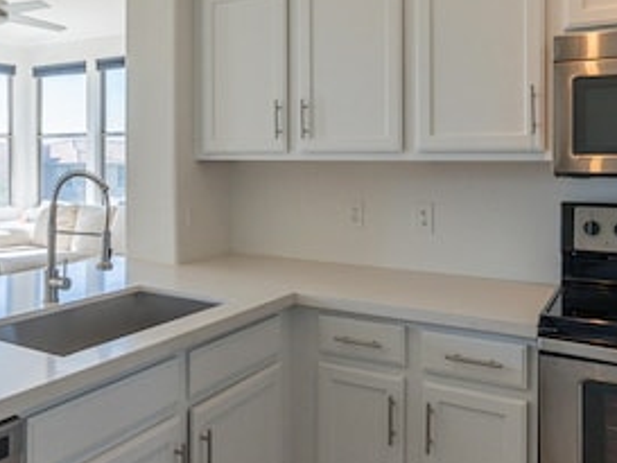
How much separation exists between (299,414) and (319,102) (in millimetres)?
1142

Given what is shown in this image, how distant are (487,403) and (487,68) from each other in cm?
105

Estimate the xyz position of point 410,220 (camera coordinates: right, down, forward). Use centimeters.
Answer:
(38, -5, 271)

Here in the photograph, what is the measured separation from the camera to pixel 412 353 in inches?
82.9

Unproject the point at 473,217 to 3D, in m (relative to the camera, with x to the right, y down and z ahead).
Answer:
(0.60, -0.06, 2.60)

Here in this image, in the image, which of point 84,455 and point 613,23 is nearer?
point 84,455

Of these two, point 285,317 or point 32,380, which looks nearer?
point 32,380

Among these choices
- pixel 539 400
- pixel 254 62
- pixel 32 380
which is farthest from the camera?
pixel 254 62

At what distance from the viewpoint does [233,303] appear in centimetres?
200

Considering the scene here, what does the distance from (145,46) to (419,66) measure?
3.82 feet

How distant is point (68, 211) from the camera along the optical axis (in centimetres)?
622

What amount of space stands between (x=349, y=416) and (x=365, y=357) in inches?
8.2

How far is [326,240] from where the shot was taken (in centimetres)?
288

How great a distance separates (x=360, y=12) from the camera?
2.41 m

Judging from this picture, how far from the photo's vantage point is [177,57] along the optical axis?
264cm

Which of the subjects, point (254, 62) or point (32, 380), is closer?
point (32, 380)

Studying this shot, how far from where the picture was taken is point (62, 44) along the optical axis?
23.0 ft

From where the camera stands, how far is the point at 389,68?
7.80 feet

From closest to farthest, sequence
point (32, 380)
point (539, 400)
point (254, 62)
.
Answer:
point (32, 380) → point (539, 400) → point (254, 62)

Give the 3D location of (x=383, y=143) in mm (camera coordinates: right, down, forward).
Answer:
(248, -322, 2400)

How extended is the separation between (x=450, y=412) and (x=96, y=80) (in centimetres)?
604

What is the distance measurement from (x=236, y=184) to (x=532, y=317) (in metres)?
1.50

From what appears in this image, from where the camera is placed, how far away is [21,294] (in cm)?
198
